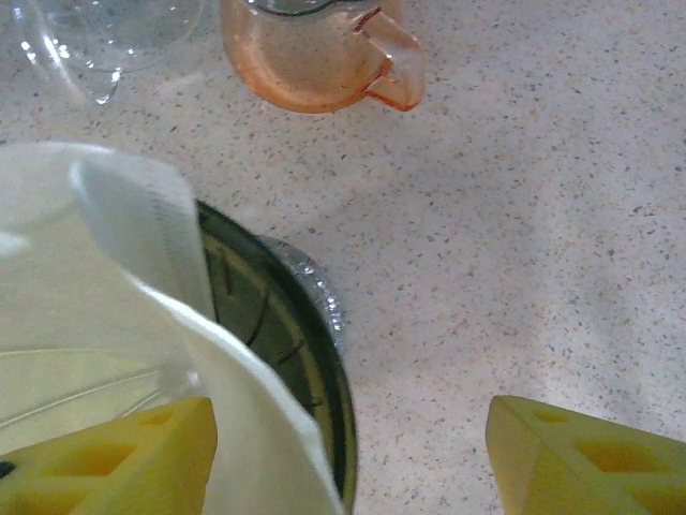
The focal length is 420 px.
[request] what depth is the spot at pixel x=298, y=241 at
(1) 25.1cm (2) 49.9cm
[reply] (1) 25.1cm
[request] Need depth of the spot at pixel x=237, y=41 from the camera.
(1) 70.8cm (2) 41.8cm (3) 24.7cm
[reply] (3) 24.7cm
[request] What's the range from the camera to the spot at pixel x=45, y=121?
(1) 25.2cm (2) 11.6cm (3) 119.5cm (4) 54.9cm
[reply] (1) 25.2cm
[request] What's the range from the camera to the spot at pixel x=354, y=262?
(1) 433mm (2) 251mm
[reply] (2) 251mm
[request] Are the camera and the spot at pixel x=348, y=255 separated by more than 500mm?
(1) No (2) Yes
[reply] (1) No
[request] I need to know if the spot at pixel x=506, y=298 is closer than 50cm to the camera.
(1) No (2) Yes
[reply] (2) Yes
